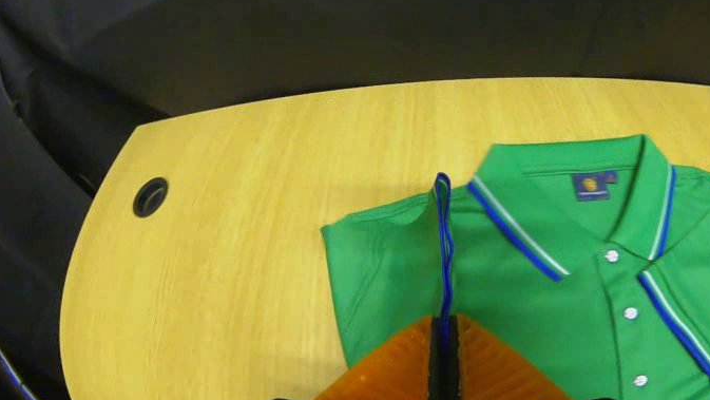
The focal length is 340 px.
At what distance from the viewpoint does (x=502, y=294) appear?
17.9 cm

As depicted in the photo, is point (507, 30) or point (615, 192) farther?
point (507, 30)

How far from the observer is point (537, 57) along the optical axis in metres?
0.265

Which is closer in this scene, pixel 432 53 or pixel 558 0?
pixel 558 0

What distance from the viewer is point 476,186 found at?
22.4cm

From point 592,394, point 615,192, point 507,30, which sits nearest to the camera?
point 592,394

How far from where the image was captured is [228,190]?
29.6cm

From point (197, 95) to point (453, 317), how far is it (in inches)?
15.33

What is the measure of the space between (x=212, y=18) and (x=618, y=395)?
466 millimetres

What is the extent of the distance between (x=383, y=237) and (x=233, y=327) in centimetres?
13.3

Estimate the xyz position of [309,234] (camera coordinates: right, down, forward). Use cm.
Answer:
(-3.4, 2.9, 24.8)

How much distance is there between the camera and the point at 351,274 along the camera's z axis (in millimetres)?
217

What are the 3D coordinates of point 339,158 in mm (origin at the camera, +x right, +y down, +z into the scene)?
(-14, -39, 286)

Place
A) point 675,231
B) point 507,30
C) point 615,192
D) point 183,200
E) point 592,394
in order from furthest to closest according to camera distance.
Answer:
point 183,200
point 507,30
point 615,192
point 675,231
point 592,394

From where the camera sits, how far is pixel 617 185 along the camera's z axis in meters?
0.193

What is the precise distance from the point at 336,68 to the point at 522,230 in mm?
251

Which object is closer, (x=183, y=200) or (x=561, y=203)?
(x=561, y=203)

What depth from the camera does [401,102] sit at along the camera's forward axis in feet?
1.021

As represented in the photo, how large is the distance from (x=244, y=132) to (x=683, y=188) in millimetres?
414

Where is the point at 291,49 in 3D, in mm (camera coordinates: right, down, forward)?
(-72, -166, 304)

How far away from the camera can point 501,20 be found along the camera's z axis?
0.788ft

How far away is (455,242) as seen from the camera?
0.210 meters

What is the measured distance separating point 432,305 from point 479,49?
0.260m
